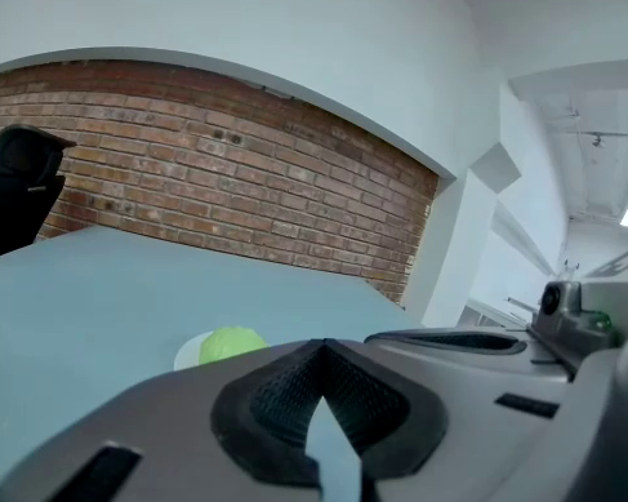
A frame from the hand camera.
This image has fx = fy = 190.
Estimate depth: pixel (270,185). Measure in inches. 28.3
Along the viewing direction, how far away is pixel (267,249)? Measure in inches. 30.5
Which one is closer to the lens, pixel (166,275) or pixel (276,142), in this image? pixel (166,275)
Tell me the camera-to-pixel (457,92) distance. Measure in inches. 27.9
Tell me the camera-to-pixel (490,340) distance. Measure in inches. 3.0
